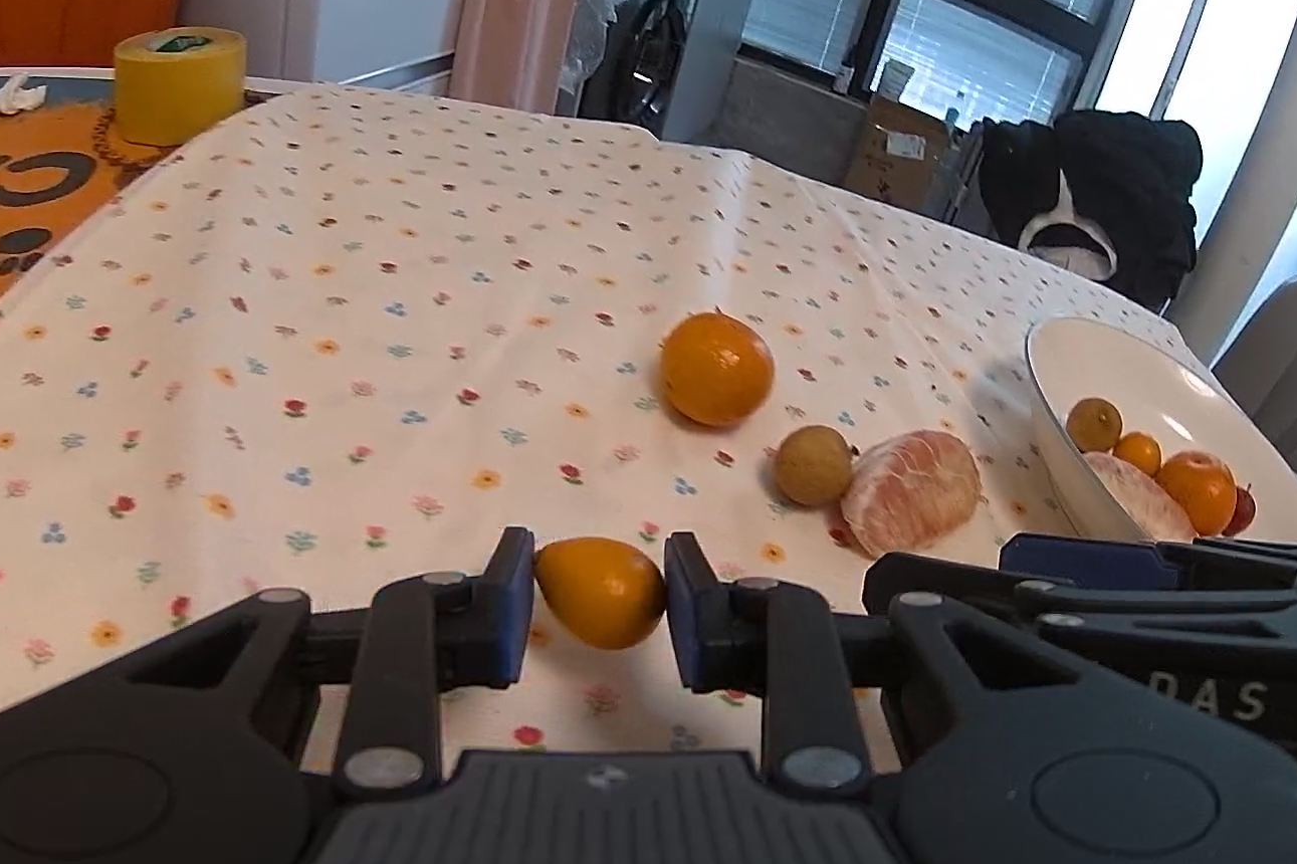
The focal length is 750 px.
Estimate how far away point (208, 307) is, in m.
0.219
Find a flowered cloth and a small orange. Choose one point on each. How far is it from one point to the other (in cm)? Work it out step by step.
Flowered cloth: at (368, 333), depth ≈ 25.1 cm
Small orange: at (713, 360), depth ≈ 23.9 cm
Offset in the image plane ≈ 11.8 cm
Depth offset = 25.1 - 23.9 = 1.2 cm
Straight-line distance = sqrt(offset in the image plane^2 + depth offset^2) = sqrt(11.8^2 + 1.2^2) = 11.9 cm
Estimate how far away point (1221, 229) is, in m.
0.967
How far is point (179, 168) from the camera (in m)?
0.290
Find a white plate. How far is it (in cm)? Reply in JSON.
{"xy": [1076, 356], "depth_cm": 31.3}
